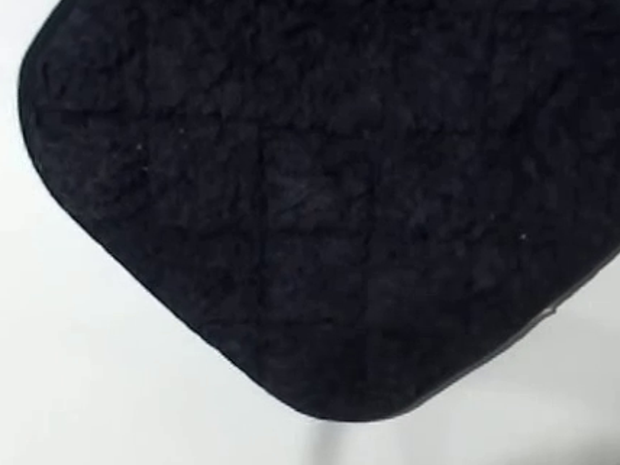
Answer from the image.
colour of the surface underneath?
white, greyish in places

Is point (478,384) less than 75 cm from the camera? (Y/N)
Y

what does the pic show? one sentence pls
A dark quilted fabric piece with rounded corners lies on a plain white surface, running out of the top of the frame.

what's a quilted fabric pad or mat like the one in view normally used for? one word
Protection

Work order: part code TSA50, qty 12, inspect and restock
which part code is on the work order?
The part code is TSA50.

